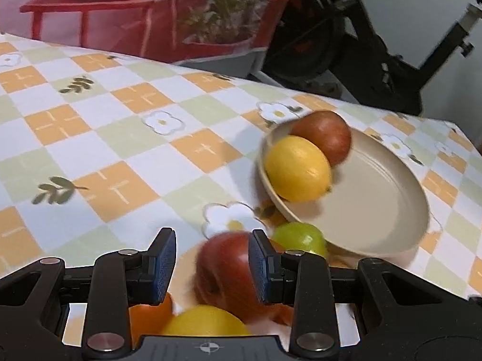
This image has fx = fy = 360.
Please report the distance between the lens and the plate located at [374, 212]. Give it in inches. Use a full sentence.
Measured from the camera, the plate located at [374, 212] is 13.3 inches away.

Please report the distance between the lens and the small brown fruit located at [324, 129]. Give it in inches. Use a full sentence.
Measured from the camera, the small brown fruit located at [324, 129] is 13.1 inches away.

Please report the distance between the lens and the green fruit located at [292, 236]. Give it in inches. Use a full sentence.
Measured from the camera, the green fruit located at [292, 236] is 9.7 inches away.

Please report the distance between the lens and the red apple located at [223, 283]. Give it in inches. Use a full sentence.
Measured from the camera, the red apple located at [223, 283] is 7.8 inches away.

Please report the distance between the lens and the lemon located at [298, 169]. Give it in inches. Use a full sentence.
Measured from the camera, the lemon located at [298, 169] is 11.7 inches away.

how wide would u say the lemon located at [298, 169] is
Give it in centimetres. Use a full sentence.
The real-world width of the lemon located at [298, 169] is close to 5.4 centimetres.

